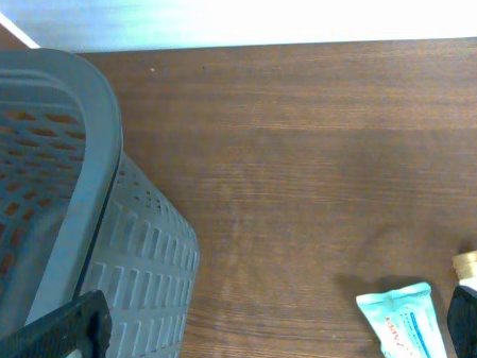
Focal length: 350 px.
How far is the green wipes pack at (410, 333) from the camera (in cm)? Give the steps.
Real size ≈ 6.5 cm
Endpoints: (380, 341), (438, 327)
Size in pixels = sqrt((438 - 380)^2 + (341 - 327)^2) = 60 px
Distance = focal length * real size / size in pixels = 350 * 6.5 / 60 = 37.9 cm
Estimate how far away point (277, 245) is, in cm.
43.5
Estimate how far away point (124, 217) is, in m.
0.229
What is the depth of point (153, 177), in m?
0.494
